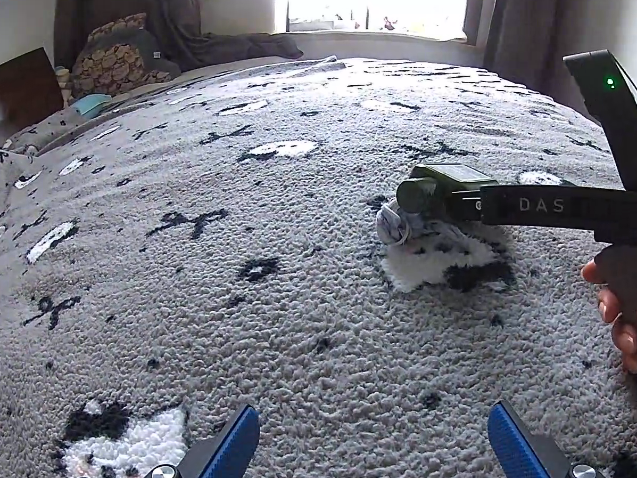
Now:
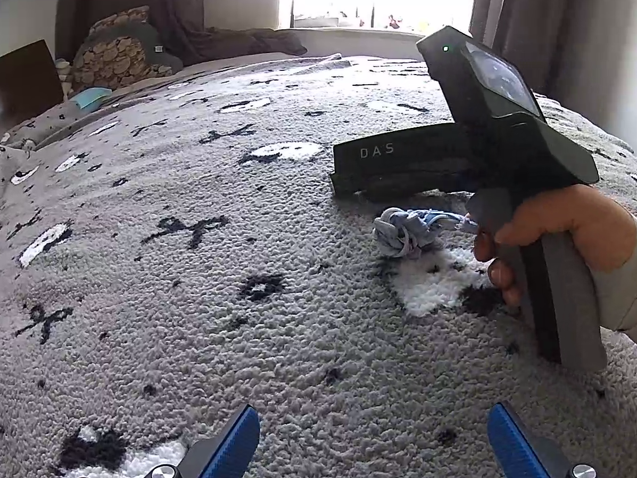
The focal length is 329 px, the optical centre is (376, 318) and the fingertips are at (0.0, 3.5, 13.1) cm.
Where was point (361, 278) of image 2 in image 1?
[351, 260]
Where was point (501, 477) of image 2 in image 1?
[484, 440]
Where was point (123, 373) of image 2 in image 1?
[128, 350]
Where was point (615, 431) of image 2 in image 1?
[602, 400]
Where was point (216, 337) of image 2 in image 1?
[216, 314]
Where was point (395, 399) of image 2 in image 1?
[381, 365]
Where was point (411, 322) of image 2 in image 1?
[397, 297]
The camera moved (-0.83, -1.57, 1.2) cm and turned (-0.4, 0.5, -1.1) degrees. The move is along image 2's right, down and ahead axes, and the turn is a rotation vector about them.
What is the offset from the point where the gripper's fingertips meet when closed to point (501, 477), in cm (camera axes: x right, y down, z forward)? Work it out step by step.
Same point in image 1: (484, 440)
Lens distortion: too large to triangulate
Depth by eye ≈ 12.9 cm
Right of the camera ≈ 5.7 cm
Down from the camera ≈ 7.2 cm
Offset = (right, down, depth) − fingertips = (5.7, 7.2, 12.9) − (0.0, 3.5, 13.1) = (5.7, 3.7, -0.2) cm
Between the fingers? no
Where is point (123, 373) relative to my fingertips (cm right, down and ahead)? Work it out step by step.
Same point in image 1: (128, 350)
Lens distortion: too large to triangulate
Depth by eye ≈ 14.4 cm
Right of the camera ≈ -14.4 cm
Down from the camera ≈ 3.1 cm
Offset = (right, down, depth) − fingertips = (-14.4, 3.1, 14.4) − (0.0, 3.5, 13.1) = (-14.4, -0.4, 1.3) cm
Between the fingers? no
